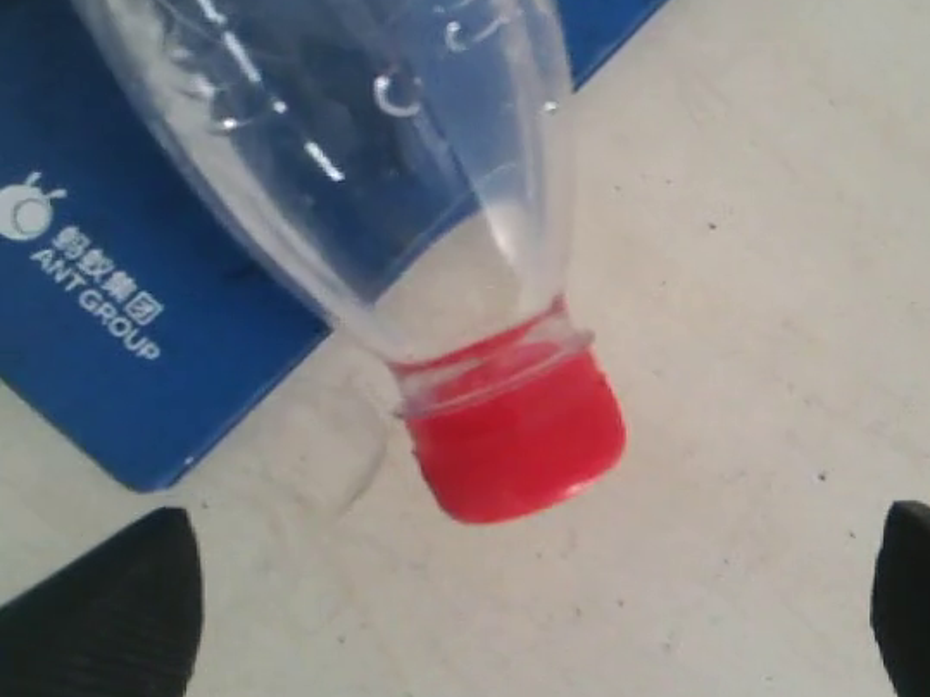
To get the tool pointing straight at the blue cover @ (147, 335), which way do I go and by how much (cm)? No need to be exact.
left 7; up 2
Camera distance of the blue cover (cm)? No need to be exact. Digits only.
15
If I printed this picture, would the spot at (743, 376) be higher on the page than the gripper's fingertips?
yes
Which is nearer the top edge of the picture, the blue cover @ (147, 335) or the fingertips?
the blue cover @ (147, 335)
